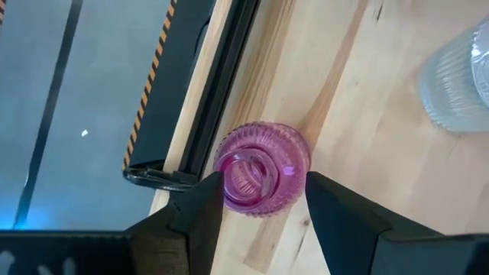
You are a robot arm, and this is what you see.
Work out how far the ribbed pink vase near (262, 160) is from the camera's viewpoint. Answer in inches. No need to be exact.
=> about 5in
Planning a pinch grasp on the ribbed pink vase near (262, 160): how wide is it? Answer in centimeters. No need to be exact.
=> about 5cm
